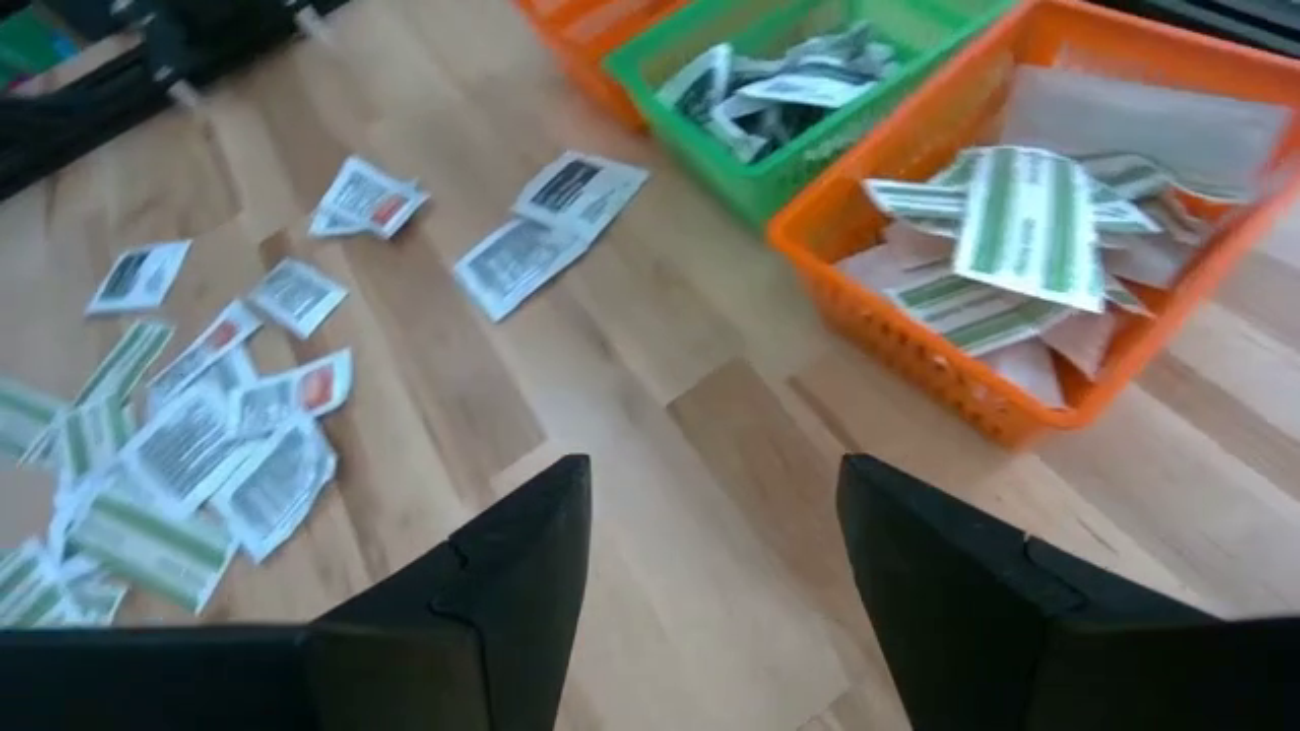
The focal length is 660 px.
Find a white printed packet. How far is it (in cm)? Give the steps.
Position in the image: (295, 295)
Edges: (277, 320), (317, 272)
Apparent size = √((317 - 277)² + (320 - 272)²) = 62 px
Actual size ≈ 3.3 cm
Distance from the camera = focal length × actual size / apparent size = 660 × 3.3 / 62 = 35.1 cm
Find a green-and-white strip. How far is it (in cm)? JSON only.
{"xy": [165, 551], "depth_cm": 28.3}
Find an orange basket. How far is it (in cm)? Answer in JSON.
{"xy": [1071, 33], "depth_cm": 24.4}
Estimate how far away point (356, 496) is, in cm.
27.6
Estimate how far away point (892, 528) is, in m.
0.085
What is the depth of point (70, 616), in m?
0.272
